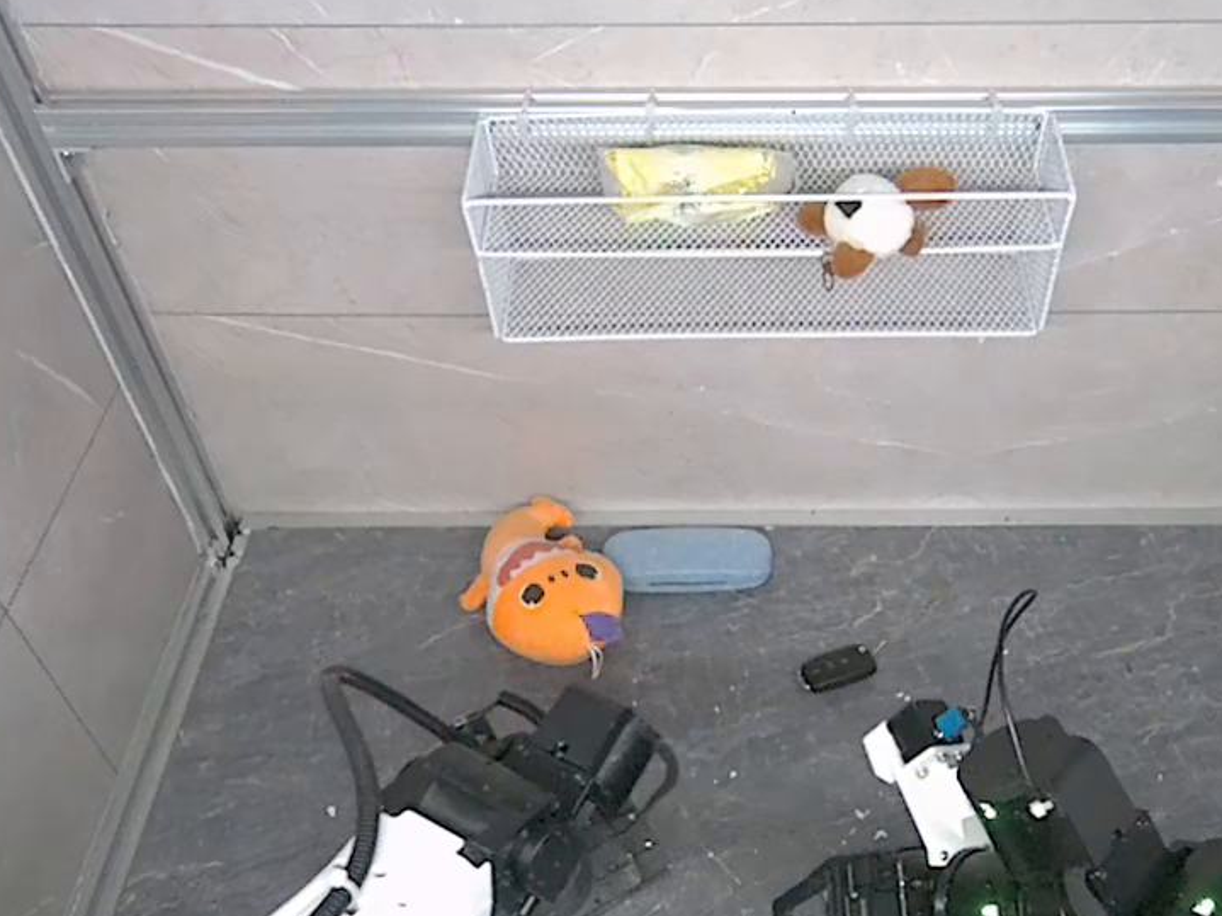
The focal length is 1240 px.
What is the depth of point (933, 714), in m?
0.70
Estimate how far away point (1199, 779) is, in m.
1.05
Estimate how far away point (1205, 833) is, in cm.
101.1
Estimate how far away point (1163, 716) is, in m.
1.08
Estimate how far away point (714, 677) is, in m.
1.12
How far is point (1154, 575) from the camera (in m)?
1.20
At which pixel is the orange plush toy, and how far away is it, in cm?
(551, 597), 106.2 cm
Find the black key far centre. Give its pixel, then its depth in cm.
(848, 665), 110.5 cm
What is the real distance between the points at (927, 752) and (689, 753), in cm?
40.1
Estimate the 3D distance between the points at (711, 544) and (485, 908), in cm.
65.0
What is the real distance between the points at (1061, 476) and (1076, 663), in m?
0.22
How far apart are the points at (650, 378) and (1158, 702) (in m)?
0.55
